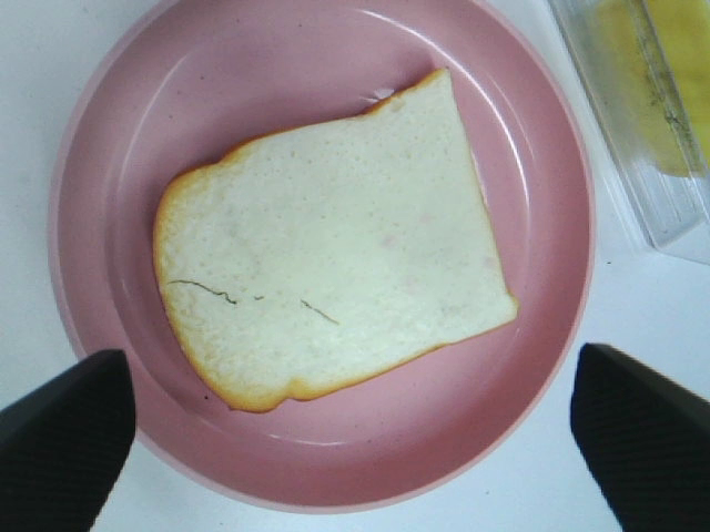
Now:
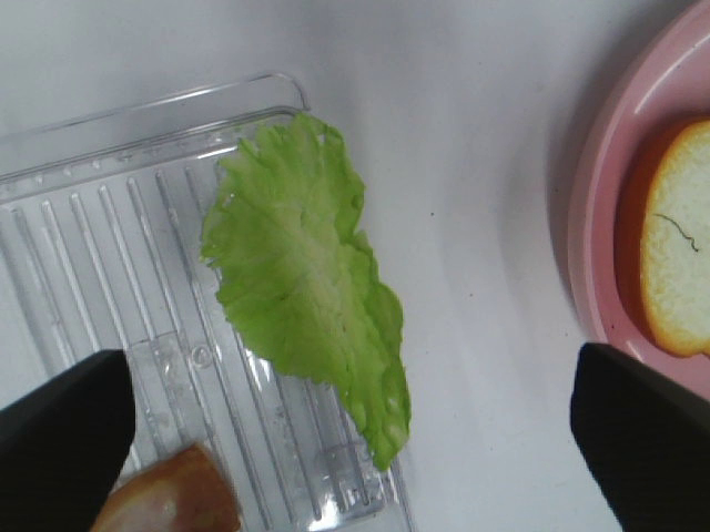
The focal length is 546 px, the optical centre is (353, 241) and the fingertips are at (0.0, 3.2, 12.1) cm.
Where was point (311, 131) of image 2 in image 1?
out of view
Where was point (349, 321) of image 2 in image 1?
out of view
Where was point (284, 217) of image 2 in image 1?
out of view
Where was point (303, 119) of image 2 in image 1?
out of view
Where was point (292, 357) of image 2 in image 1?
out of view
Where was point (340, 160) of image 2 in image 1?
out of view
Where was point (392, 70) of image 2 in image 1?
out of view
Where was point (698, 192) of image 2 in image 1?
[210, 244]
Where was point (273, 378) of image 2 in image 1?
out of view
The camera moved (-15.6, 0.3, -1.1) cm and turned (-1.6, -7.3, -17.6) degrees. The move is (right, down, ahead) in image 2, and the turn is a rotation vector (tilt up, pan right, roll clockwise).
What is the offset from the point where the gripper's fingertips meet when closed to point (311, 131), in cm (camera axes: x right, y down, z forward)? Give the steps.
Same point in image 1: out of view, so can't triangulate
Depth by eye ≈ 16.2 cm
Right of the camera = (x - centre x) · depth / focal length = (311 - 353) · 16.2 / 546 = -1.2 cm
Down from the camera = (y - centre y) · depth / focal length = (131 - 241) · 16.2 / 546 = -3.3 cm
From the fingertips = (right, down, depth) - fingertips = (-1.2, -3.3, 16.2) - (0.0, 3.2, 12.1) = (-1.2, -6.5, 4.1) cm
Between the fingers? no
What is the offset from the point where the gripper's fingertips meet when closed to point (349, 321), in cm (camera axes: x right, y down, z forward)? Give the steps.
Same point in image 1: out of view, so can't triangulate
Depth by eye ≈ 17.8 cm
Right of the camera = (x - centre x) · depth / focal length = (349 - 353) · 17.8 / 546 = -0.1 cm
Down from the camera = (y - centre y) · depth / focal length = (321 - 241) · 17.8 / 546 = 2.6 cm
From the fingertips = (right, down, depth) - fingertips = (-0.1, 2.6, 17.8) - (0.0, 3.2, 12.1) = (-0.1, -0.6, 5.7) cm
Between the fingers? no
